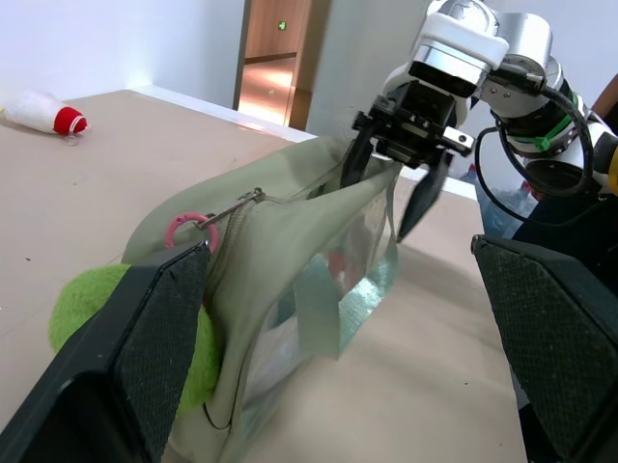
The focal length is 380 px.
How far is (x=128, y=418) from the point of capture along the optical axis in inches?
2.39

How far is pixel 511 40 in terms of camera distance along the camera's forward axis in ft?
0.923

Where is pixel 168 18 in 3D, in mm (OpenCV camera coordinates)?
(-326, -490, 863)

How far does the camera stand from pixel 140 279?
0.239 feet

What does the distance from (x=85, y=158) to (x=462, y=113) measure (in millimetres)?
479

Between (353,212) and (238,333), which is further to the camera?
(353,212)

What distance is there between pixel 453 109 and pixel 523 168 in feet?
0.533

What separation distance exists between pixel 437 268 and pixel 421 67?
0.929ft

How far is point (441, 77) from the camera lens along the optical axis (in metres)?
0.250

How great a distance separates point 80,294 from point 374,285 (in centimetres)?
22.4

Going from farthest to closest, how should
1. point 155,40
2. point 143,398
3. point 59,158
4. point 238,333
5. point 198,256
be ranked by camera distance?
point 155,40 > point 59,158 > point 238,333 > point 198,256 > point 143,398

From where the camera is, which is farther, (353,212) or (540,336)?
(353,212)

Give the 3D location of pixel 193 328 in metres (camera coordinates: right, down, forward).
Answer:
(-0.028, 0.023, 0.092)

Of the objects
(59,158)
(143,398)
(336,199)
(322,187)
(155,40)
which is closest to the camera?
(143,398)

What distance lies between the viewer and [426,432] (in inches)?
10.80

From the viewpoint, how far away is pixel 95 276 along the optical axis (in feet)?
0.512

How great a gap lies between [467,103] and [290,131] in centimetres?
59.5

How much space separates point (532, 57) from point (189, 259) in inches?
11.87

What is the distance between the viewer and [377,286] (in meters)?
0.330

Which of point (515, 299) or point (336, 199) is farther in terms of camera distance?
point (336, 199)

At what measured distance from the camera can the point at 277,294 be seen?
0.521 ft

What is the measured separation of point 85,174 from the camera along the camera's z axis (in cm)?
47.8

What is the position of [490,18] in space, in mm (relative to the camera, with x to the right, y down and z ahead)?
(122, -146, 257)
